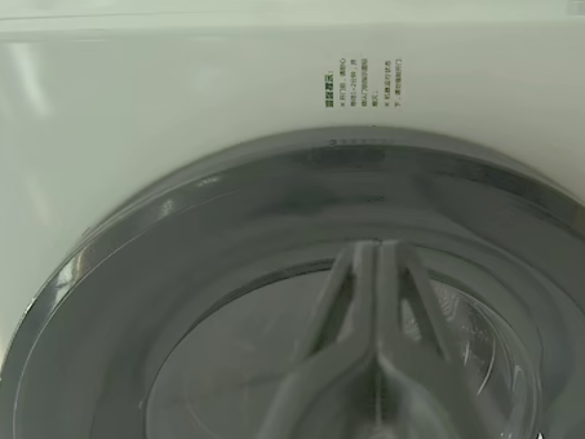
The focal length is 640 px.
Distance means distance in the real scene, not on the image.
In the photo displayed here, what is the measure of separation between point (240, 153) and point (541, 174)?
18.9cm

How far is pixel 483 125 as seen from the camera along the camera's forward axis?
15.36 inches

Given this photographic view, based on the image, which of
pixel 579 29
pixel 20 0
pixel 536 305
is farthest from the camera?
pixel 20 0

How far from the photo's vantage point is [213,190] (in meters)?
0.389

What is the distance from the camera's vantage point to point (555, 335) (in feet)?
1.411

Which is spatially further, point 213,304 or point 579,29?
point 213,304

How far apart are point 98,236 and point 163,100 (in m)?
0.090

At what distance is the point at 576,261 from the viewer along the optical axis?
396mm

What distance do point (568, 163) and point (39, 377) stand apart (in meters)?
0.365

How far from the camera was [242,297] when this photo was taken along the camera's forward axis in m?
0.443

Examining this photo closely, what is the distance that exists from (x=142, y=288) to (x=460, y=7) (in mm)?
266

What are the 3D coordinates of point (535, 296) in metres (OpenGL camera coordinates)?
(0.165, -0.052, -0.419)

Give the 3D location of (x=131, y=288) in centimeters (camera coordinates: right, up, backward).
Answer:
(-9.7, -4.3, -41.7)

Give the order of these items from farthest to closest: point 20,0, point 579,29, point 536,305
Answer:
point 20,0, point 536,305, point 579,29

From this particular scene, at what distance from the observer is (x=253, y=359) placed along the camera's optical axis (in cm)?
48.0

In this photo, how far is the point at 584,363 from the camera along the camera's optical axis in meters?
0.431

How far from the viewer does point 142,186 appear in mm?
413

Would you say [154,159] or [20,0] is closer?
[154,159]

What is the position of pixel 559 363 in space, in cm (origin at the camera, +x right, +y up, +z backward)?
(19.3, -10.5, -44.0)

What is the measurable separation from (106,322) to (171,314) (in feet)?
0.126

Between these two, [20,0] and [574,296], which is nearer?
[574,296]

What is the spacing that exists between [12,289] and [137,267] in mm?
91

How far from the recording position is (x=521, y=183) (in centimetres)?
37.9
